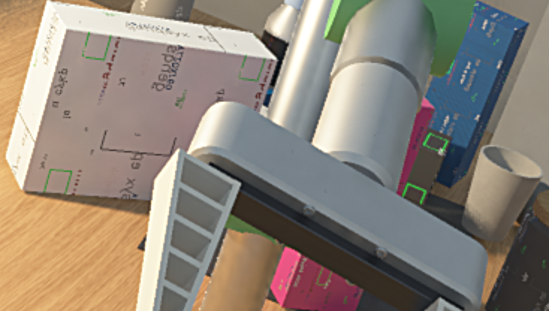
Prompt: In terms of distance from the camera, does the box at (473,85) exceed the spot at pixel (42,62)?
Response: yes

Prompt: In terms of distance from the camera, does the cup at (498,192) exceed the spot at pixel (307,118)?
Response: yes

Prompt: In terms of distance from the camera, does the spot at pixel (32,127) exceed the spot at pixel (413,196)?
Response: no

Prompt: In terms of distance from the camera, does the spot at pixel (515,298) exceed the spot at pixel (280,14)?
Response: no

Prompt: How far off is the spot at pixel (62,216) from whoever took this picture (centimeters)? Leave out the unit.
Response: 113.5

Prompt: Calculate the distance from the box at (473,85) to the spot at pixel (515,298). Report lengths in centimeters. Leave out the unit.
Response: 33.5

